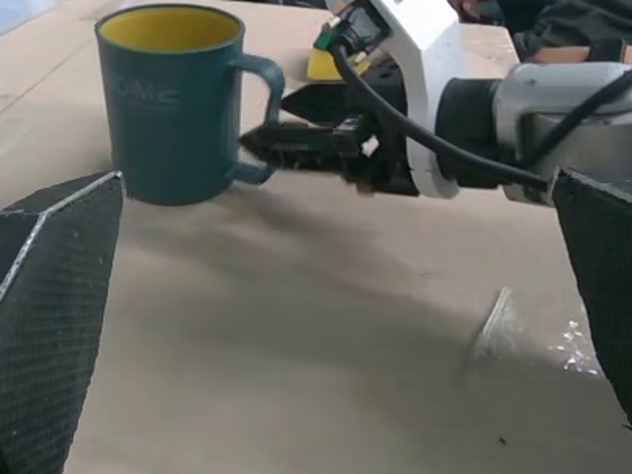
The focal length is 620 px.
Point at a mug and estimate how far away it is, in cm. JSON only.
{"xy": [174, 61], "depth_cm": 29.9}
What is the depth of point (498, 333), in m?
0.27
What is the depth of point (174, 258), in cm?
30.7
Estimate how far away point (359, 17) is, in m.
0.24
